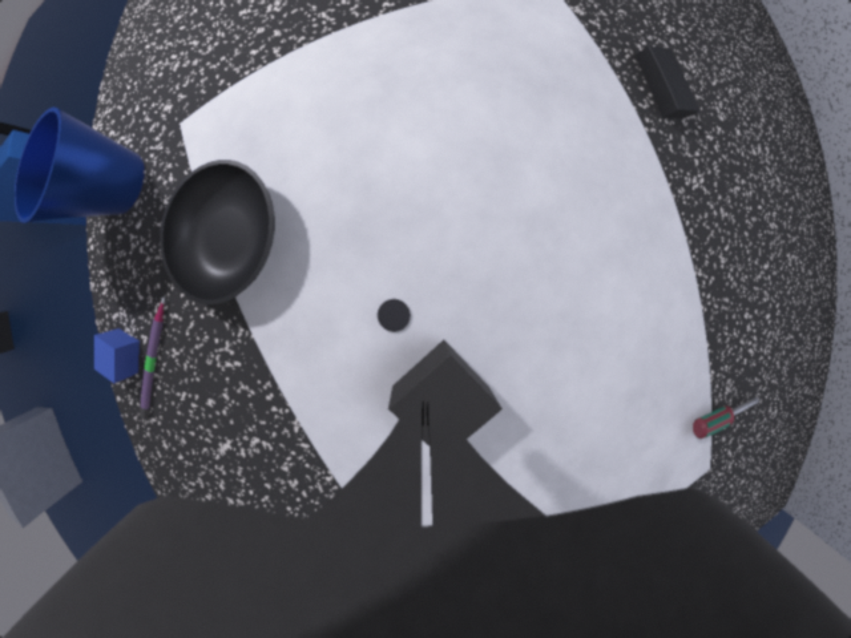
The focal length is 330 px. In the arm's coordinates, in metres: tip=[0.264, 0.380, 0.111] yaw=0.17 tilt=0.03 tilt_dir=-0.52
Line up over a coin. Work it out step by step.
Coin: at (394, 315)
Where the gripper would land: (421, 346)
Error right in the picture ≈ -0.017 m
Error up in the picture ≈ 0.021 m
Picture right, in the arm's axes = (cos(yaw), sin(yaw)) = (cos(0.17), sin(0.17)) = (0.986, 0.169)
Picture up, in the arm's axes = (-sin(yaw), cos(yaw)) = (-0.169, 0.986)
Move = error right × picture right + error up × picture up = -0.017 × (0.986, 0.169) + 0.021 × (-0.169, 0.986) = (-0.020, 0.018) m
Goal = tip + move = (0.264, 0.380) + (-0.020, 0.018) = (0.244, 0.398) m
Distance to move = √((-0.020)² + 0.018²) = 0.027 m
Lined up to begin with (within 0.02 m)? 0.027 ≥ 0.02, so no
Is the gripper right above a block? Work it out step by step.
Block: at (454, 390)
Where the gripper would land: (421, 346)
Error right in the picture ≈ 0.018 m
Error up in the picture ≈ -0.016 m
Picture right, in the arm's axes = (cos(yaw), sin(yaw)) = (cos(0.17), sin(0.17)) = (0.986, 0.169)
Picture up, in the arm's axes = (-sin(yaw), cos(yaw)) = (-0.169, 0.986)
Move = error right × picture right + error up × picture up = 0.018 × (0.986, 0.169) + (-0.016) × (-0.169, 0.986) = (0.020, -0.013) m
Goal = tip + move = (0.264, 0.380) + (0.020, -0.013) = (0.284, 0.367) m
Distance to move = √(0.020² + (-0.013)²) = 0.024 m
Lined up (within 0.02 m)? 0.024 ≥ 0.02, so no
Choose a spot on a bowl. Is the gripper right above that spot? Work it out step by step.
Bowl: at (217, 231)
Where the gripper would land: (421, 346)
Error right in the picture ≈ -0.144 m
Error up in the picture ≈ 0.085 m
Picture right, in the arm's axes = (cos(yaw), sin(yaw)) = (cos(0.17), sin(0.17)) = (0.986, 0.169)
Picture up, in the arm's axes = (-sin(yaw), cos(yaw)) = (-0.169, 0.986)
Move = error right × picture right + error up × picture up = -0.144 × (0.986, 0.169) + 0.085 × (-0.169, 0.986) = (-0.156, 0.059) m
Goal = tip + move = (0.264, 0.380) + (-0.156, 0.059) = (0.108, 0.439) m
Distance to move = √((-0.156)² + 0.059²) = 0.167 m
Lined up (within 0.02 m)? 0.167 ≥ 0.02, so no
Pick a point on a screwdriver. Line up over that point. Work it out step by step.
Screwdriver: at (718, 419)
Where the gripper would land: (421, 346)
Error right in the picture ≈ 0.284 m
Error up in the picture ≈ -0.082 m
Picture right, in the arm's axes = (cos(yaw), sin(yaw)) = (cos(0.17), sin(0.17)) = (0.986, 0.169)
Picture up, in the arm's axes = (-sin(yaw), cos(yaw)) = (-0.169, 0.986)
Move = error right × picture right + error up × picture up = 0.284 × (0.986, 0.169) + (-0.082) × (-0.169, 0.986) = (0.294, -0.033) m
Goal = tip + move = (0.264, 0.380) + (0.294, -0.033) = (0.558, 0.347) m
Distance to move = √(0.294² + (-0.033)²) = 0.296 m
Lined up to begin with (within 0.02 m)? 0.296 ≥ 0.02, so no
